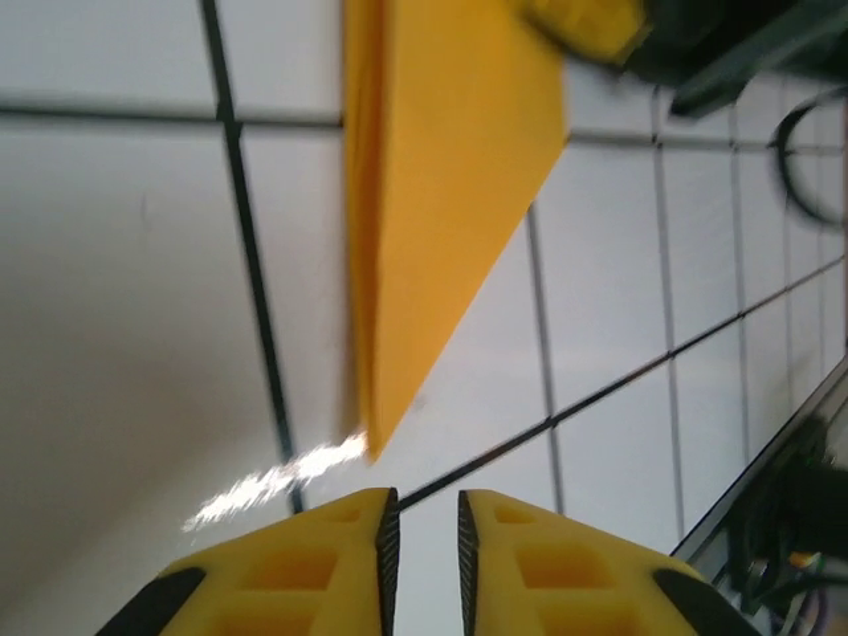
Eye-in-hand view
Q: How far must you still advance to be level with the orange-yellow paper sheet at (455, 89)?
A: I'd say 3.7 inches.
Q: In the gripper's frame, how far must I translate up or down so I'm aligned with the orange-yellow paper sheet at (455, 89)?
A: Shift 2.6 inches up.
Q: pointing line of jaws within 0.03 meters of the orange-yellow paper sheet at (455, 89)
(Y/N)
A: N
